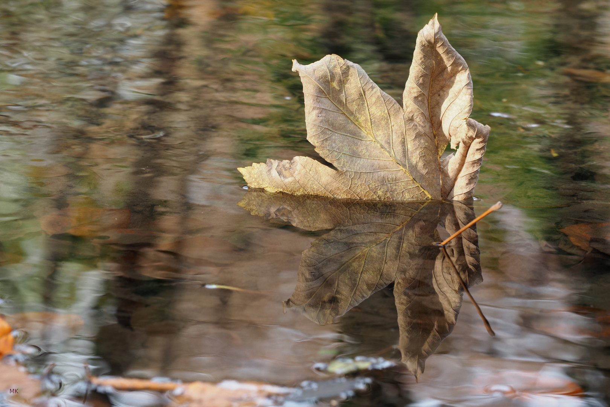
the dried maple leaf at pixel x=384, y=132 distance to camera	42.7 cm.
